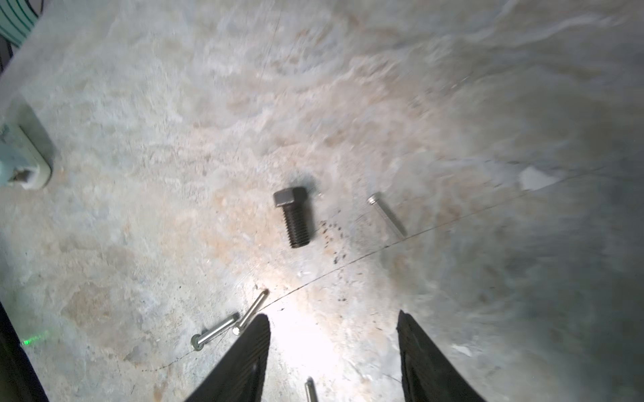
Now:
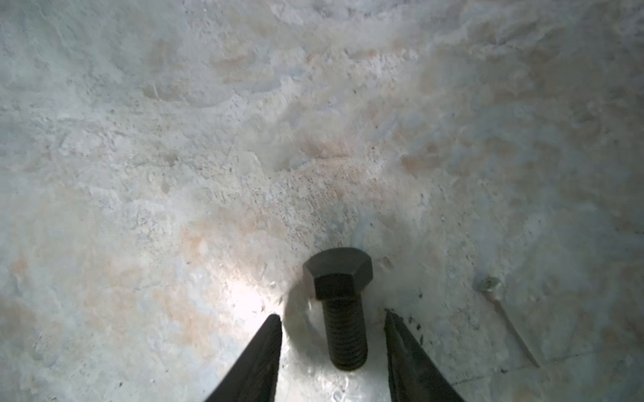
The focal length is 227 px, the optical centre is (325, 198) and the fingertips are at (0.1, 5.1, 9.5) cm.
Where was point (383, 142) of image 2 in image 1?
[315, 133]
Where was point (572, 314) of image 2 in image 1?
[420, 209]
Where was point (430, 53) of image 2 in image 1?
[335, 84]
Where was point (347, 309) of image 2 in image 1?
[292, 210]
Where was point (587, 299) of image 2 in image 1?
[427, 199]
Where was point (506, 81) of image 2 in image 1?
[374, 93]
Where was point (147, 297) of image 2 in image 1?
[194, 235]
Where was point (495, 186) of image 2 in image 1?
[373, 146]
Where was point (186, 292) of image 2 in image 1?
[215, 228]
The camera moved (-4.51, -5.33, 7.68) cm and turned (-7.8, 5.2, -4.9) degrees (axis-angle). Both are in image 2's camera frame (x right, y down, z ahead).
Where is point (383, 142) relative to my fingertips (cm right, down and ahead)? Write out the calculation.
Match in image 1: (315, 133)
Lens distortion: small
Corrected for the turn = (315, 133) rotated by (7.8, -5.2, 4.9) degrees = (300, 96)
Parallax in x = 300 - 383 = -83 px
Pixels from centre = 300 - 325 = -25 px
Depth = (focal length · move right - pixels from centre · move ahead) / parallax = (227 · (-4.51) - (-25) · 7.68) / (-83) = (-1023.77 - (-192)) / (-83) = -831.77 / (-83) = 10.0 cm
Right of the camera ≈ 2.5 cm
Down from the camera ≈ -2.3 cm
Offset = (right, down, depth) - fingertips = (2.5, -2.3, 10.0) - (0.1, 5.1, 9.5) = (2.4, -7.4, 0.5) cm
Between the fingers? no
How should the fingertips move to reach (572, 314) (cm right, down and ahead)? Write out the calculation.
Match in image 1: (420, 209)
Lens distortion: small
Corrected for the turn = (420, 209) rotated by (7.8, -5.2, 4.9) degrees = (397, 185)
Parallax in x = 397 - 572 = -175 px
Pixels from centre = 397 - 325 = 72 px
Depth = (focal length · move right - pixels from centre · move ahead) / parallax = (227 · (-4.51) - 72 · 7.68) / (-175) = (-1023.77 - 552.96) / (-175) = -1576.73 / (-175) = 9.0 cm
Right of the camera ≈ 9.8 cm
Down from the camera ≈ 4.3 cm
Offset = (right, down, depth) - fingertips = (9.8, 4.3, 9.0) - (0.1, 5.1, 9.5) = (9.7, -0.8, -0.5) cm
Between the fingers? no
